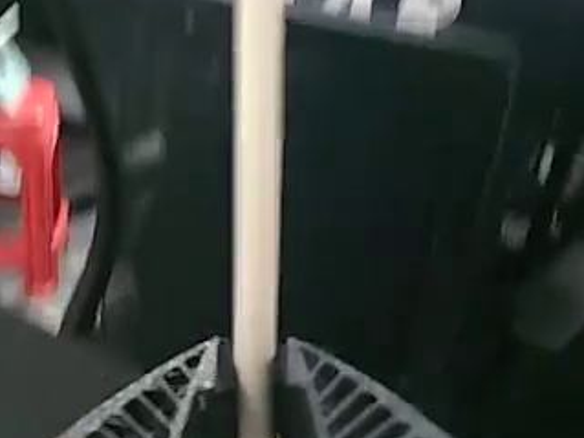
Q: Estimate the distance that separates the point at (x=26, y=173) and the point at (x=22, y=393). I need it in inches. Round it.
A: approximately 46 in
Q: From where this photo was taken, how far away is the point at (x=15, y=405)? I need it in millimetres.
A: approximately 419 mm
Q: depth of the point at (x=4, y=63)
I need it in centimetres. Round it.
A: approximately 163 cm
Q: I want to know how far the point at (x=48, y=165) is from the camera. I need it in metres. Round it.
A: approximately 1.53 m
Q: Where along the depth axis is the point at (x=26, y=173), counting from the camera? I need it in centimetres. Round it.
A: approximately 153 cm
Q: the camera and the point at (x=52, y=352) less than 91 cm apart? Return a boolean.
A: true
